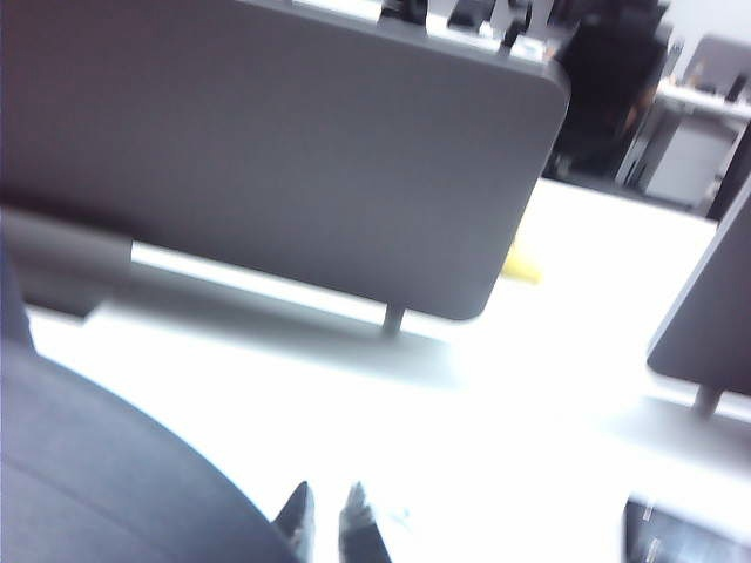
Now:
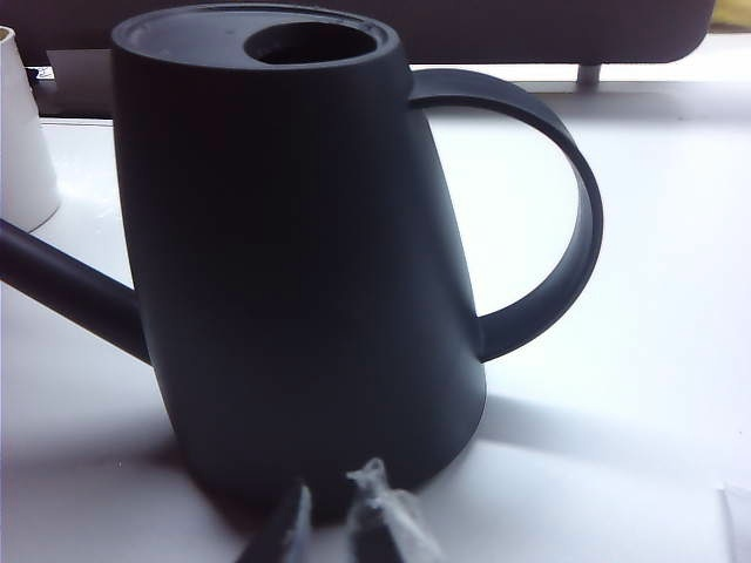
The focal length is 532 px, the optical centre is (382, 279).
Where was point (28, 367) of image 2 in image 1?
out of view
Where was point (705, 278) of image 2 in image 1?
out of view
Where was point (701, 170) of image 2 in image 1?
[456, 471]
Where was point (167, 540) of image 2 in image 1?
out of view
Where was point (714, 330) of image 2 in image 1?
out of view
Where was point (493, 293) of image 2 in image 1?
out of view
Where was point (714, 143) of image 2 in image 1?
[472, 434]
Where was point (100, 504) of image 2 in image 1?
out of view
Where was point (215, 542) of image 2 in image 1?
out of view
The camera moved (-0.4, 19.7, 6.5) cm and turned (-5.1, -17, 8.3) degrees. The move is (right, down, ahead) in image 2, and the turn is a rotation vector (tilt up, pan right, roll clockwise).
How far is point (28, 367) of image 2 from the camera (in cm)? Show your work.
In image 1: out of view, so can't triangulate
Estimated depth ≈ 30.5 cm
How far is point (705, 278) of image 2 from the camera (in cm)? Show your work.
In image 1: out of view, so can't triangulate
Estimated depth ≈ 30.7 cm
